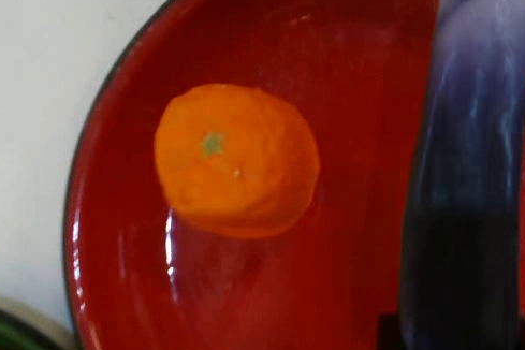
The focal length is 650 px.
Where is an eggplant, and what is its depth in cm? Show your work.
Pixel: (462, 218)
Edges: (406, 205), (518, 214)
Span in pixels = √((518 − 406)² + (214 − 205)²) = 112 px
Real span ≈ 2.7 cm
Distance = focal length × real span / span in pixels = 650 × 2.7 / 112 = 15.7 cm
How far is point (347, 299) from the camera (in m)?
0.281
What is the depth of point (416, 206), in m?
0.162
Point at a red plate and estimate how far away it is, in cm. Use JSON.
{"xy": [189, 316], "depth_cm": 28.6}
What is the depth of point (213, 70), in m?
0.273
